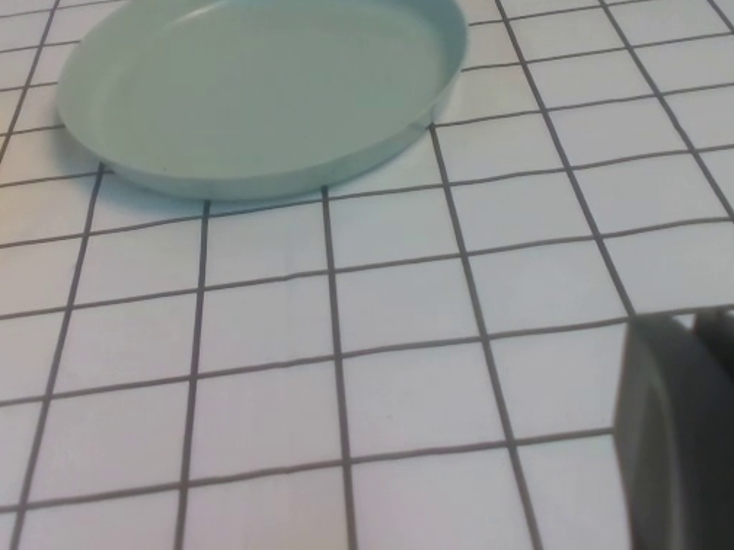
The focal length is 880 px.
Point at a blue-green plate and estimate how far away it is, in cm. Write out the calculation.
Pixel: (264, 72)
Edge pixels: (61, 120), (466, 39)
Span in the image = sqrt((466 - 61)^2 + (120 - 39)^2) = 413 px
True span: about 18.3 cm
Distance from the camera = focal length * true span / span in the image = 880 * 18.3 / 413 = 39.0 cm
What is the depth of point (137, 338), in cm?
31.2
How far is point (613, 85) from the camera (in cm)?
39.2
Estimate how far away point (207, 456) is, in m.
0.272
